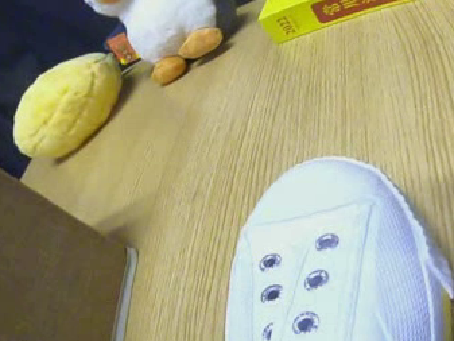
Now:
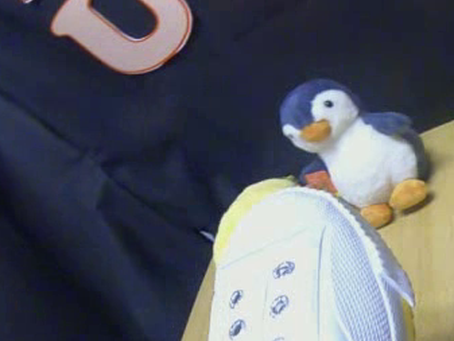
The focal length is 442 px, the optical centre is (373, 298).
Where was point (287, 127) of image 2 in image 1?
out of view
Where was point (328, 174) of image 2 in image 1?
[126, 35]
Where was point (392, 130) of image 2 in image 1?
out of view
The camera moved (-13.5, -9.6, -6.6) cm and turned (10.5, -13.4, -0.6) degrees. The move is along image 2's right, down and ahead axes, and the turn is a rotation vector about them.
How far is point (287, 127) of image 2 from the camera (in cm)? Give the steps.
Same point in image 1: out of view, so can't triangulate
Estimated depth: about 50.5 cm
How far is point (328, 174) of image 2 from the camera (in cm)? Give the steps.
Same point in image 1: (126, 35)
Lens distortion: too large to triangulate
Estimated depth: about 57.2 cm
